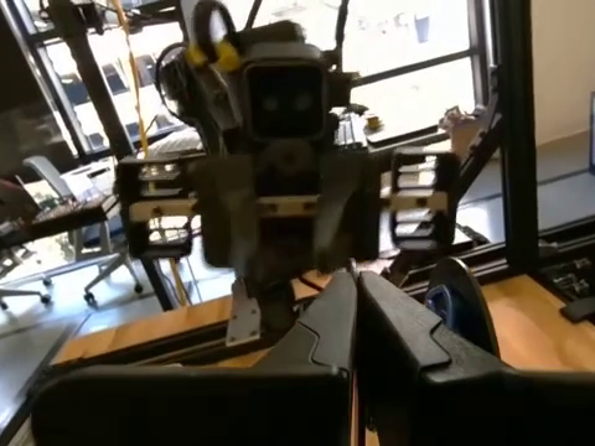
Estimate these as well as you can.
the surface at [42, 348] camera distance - 2437 mm.
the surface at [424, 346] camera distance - 64 mm.
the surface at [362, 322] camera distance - 87 mm.
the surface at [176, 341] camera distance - 616 mm.
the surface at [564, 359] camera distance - 414 mm.
